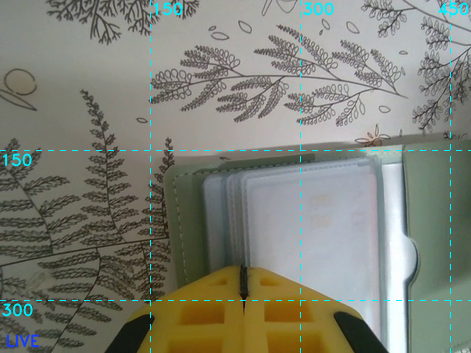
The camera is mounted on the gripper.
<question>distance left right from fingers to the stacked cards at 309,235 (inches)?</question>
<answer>0.9 in to the right.</answer>
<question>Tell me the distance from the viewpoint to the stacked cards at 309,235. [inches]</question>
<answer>Roughly 4.1 in.</answer>
